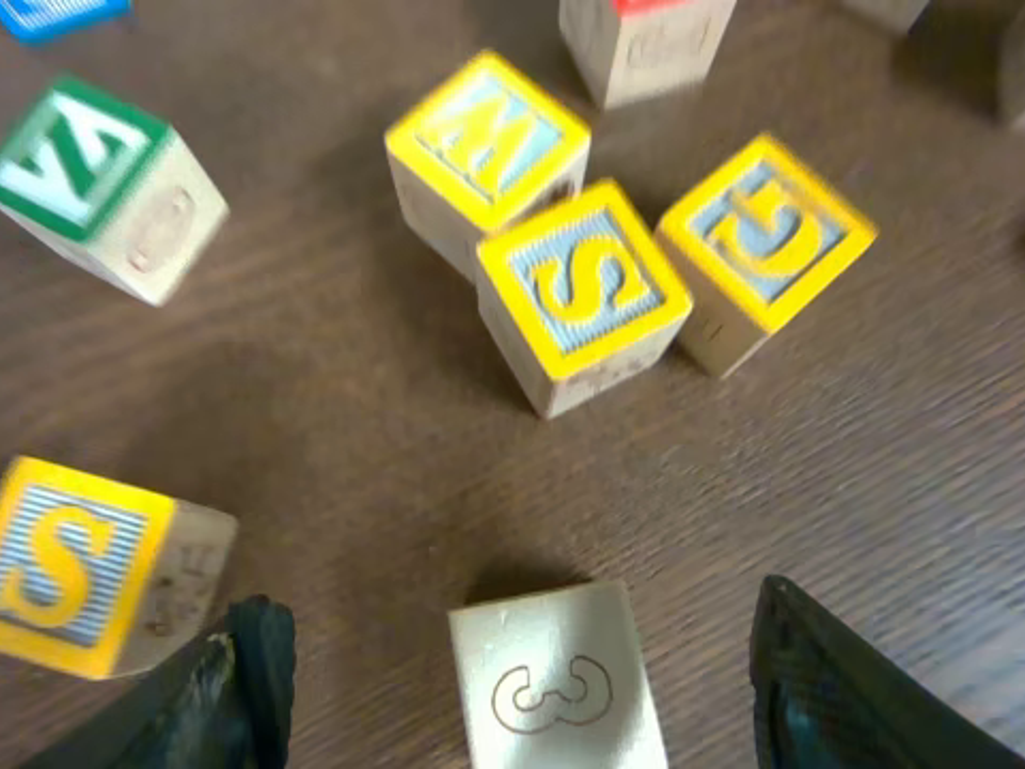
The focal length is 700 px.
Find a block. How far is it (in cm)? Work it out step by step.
Pixel: (92, 567)
Endpoints: (58, 670), (115, 484)
Span in the image = √((115 - 58)² + (670 - 484)²) = 195 px
True span ≈ 3.1 cm
Distance from the camera = focal length × true span / span in the image = 700 × 3.1 / 195 = 11.1 cm
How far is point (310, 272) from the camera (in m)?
0.165
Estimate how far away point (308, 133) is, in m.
0.177
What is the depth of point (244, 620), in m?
0.091
